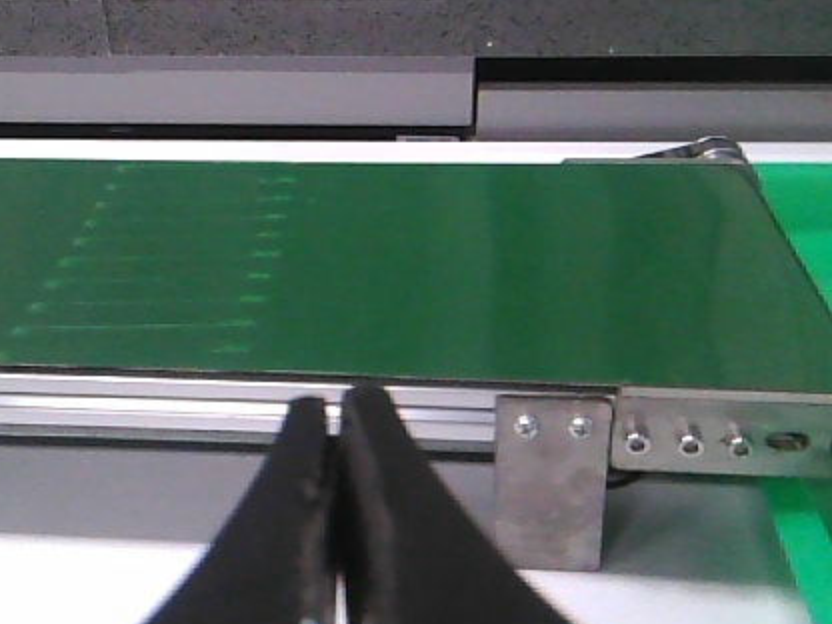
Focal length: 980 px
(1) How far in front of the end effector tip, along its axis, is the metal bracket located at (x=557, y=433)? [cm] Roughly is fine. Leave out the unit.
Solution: 15
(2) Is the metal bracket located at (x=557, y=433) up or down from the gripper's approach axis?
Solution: down
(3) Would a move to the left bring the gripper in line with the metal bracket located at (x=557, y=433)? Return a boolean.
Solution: False
